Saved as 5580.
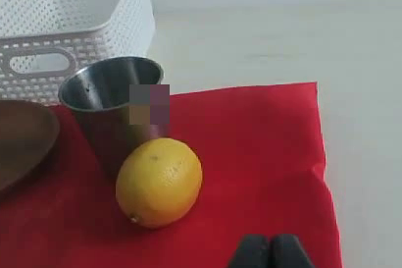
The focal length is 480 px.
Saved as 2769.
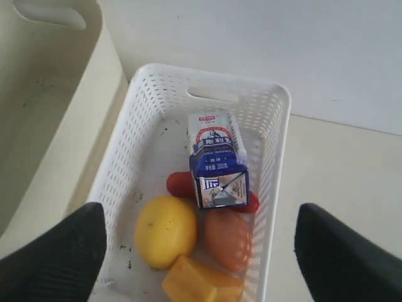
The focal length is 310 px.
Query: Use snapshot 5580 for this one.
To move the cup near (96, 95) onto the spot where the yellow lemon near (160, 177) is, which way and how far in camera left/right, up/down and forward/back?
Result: Right 2.7 in / down 2.4 in / back 3.0 in
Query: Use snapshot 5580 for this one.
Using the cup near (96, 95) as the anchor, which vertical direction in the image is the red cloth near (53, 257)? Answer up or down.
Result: Down
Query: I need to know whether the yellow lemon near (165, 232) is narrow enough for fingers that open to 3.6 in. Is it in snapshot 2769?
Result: Yes
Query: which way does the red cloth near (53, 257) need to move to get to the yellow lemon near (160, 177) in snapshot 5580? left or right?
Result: Right
